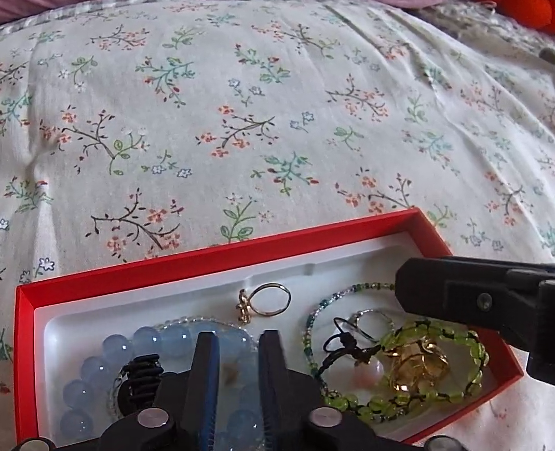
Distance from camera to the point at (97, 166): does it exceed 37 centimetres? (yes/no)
no

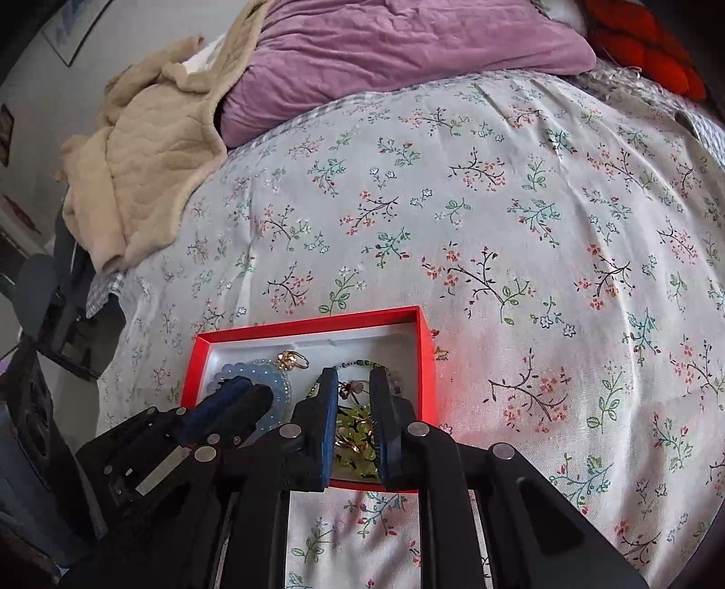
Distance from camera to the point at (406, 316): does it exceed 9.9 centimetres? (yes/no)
yes

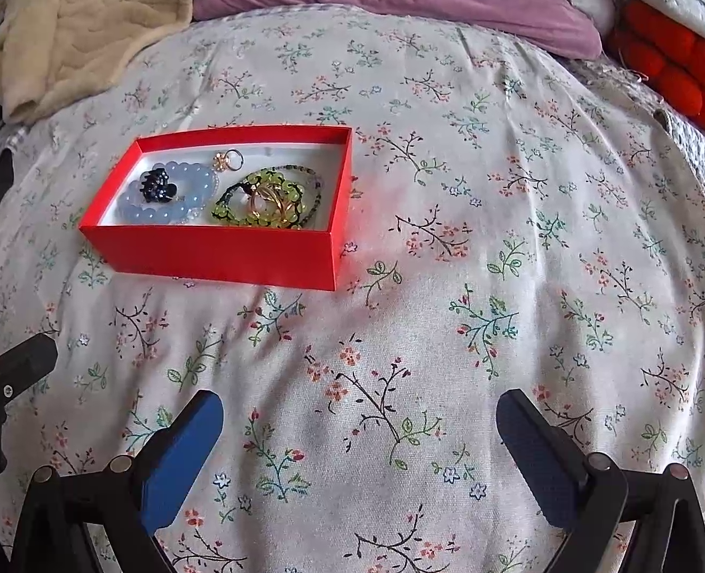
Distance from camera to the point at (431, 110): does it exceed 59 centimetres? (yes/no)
no

